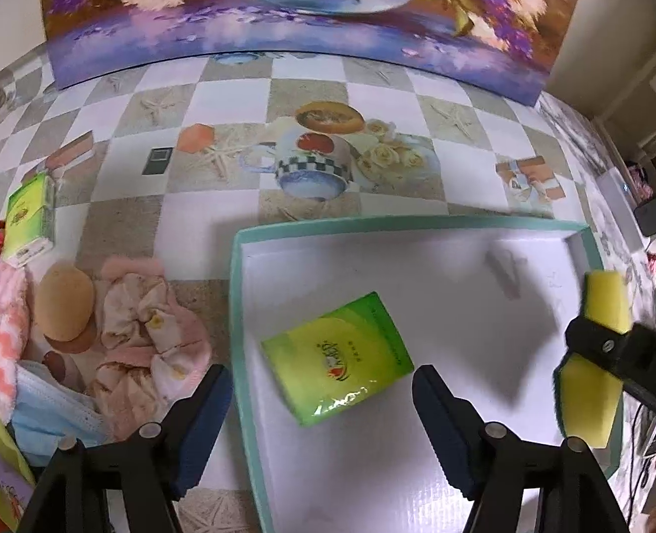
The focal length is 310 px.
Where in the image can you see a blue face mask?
[55, 411]

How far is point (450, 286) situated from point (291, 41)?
0.881 feet

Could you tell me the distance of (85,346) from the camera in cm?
14.4

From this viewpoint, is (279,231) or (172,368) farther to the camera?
(279,231)

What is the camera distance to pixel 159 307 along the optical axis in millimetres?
141

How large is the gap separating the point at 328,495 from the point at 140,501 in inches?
5.05

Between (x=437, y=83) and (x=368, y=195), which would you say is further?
(x=437, y=83)

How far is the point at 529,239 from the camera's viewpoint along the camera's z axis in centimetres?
21.3

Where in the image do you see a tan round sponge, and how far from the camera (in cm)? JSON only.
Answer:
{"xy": [64, 303], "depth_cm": 14.0}

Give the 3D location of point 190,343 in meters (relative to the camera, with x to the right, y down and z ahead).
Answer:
(-0.073, 0.040, 0.147)

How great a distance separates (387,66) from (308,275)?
0.242 meters

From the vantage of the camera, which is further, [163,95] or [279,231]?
[163,95]

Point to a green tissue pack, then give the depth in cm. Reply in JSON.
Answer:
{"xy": [338, 358], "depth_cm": 13.9}

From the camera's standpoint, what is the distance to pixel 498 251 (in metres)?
0.204

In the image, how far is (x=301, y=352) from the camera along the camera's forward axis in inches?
5.44

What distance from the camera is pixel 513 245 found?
8.20 inches

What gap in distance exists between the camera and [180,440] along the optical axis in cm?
6.5

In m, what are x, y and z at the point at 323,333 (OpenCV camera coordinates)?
(-0.002, 0.032, 0.143)

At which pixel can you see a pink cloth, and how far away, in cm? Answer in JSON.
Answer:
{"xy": [148, 317], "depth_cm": 13.7}

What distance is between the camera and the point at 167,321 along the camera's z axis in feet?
0.459

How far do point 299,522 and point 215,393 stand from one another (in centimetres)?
11.2

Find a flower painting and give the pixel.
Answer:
[302,8]
